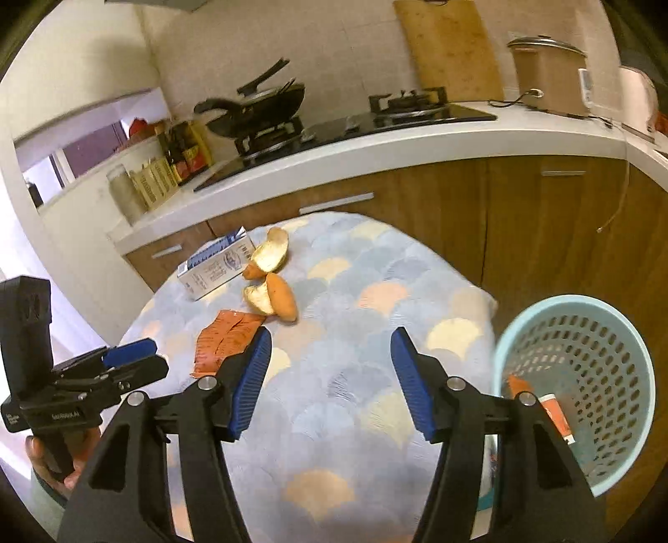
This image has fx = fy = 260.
The depth at the point at column 261, row 224 is 21 in.
The point at column 252, row 274 has a depth from the camera of 14 in.
In camera coordinates, the point at column 174, row 348 has a depth of 12 in.
The range from the camera to the point at column 476, row 119 is 15 in.
Between the point at column 218, row 67 and the point at column 529, row 331, the lens is nearest to the point at column 529, row 331.
The point at column 218, row 67 lies at a distance from the point at column 476, row 119 of about 38 in.
The range from the camera to the point at column 429, row 326 is 9 in.
